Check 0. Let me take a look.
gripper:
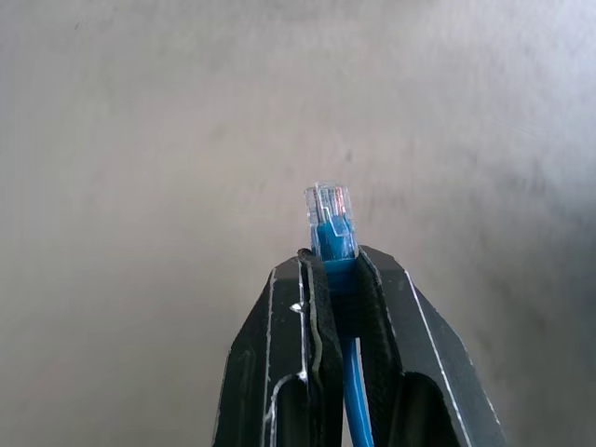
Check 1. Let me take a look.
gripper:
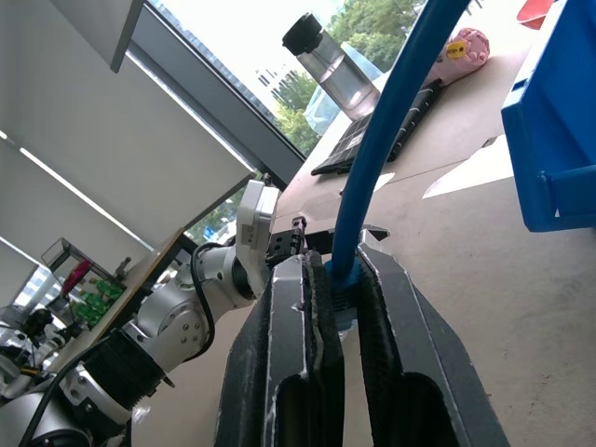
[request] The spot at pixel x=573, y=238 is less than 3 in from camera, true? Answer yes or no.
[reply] No
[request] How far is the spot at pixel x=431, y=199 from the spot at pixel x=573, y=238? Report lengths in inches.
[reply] 5.6
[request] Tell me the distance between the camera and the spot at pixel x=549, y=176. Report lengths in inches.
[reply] 6.8
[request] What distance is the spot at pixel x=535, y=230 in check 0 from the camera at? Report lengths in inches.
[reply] 5.1
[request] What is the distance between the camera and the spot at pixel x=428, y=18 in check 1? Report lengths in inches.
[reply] 2.4
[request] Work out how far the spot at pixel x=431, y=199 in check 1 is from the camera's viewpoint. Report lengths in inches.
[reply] 13.2
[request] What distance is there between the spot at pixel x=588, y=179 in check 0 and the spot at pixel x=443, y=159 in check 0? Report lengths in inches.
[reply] 2.2
